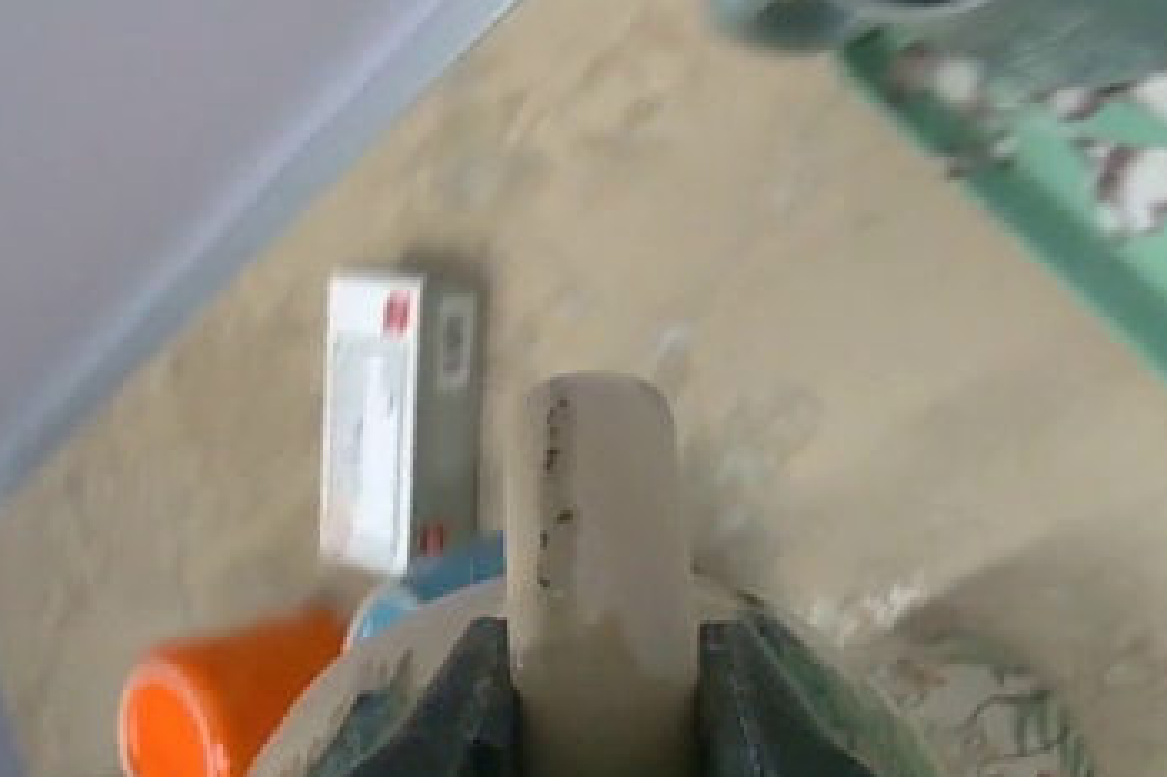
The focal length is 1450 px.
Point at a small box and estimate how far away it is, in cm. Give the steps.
Location: (401, 408)
Edges: (325, 423), (478, 423)
Size in pixels = 478 - 325 = 153 px
Real size: about 6.1 cm
Depth = focal length * real size / size in pixels = 1450 * 6.1 / 153 = 57.8 cm
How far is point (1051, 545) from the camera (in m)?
0.412
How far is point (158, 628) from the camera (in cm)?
72.7
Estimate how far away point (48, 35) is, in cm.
49.1
